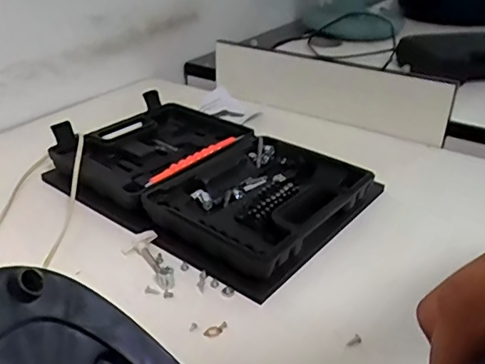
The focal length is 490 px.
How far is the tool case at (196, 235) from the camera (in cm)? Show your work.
Edges: (51, 129), (335, 235)
Physical span ≈ 36.8 cm
Span in pixels = √((335 − 51)² + (235 − 129)²) = 303 px
Distance = focal length × physical span ÷ span in pixels = 490 × 36.8 ÷ 303 = 59.5 cm
